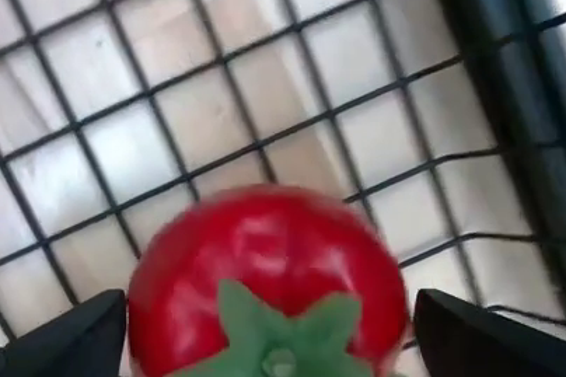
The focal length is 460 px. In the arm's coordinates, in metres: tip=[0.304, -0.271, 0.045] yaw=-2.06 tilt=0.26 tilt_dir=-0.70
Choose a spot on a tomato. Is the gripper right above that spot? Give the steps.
Tomato: at (271, 317)
Spot straight below the gripper: (281, 313)
Gap right in the picture: about -0.005 m
Gap up in the picture: about 0.004 m
Picture right, in the arm's axes = (cos(yaw), sin(yaw)) = (cos(-2.06), sin(-2.06)) = (-0.470, -0.883)
Picture up, in the arm's axes = (-sin(yaw), cos(yaw)) = (0.883, -0.470)
Move = gap right * picture right + gap up * picture up = -0.005 * (-0.470, -0.883) + 0.004 * (0.883, -0.470) = (0.006, 0.003) m
Goal = tip + move = (0.304, -0.271) + (0.006, 0.003) = (0.310, -0.268) m
Distance to move = sqrt(0.006^2 + 0.003^2) = 0.007 m
Lined up (within 0.02 m)? 0.007 < 0.02, so yes
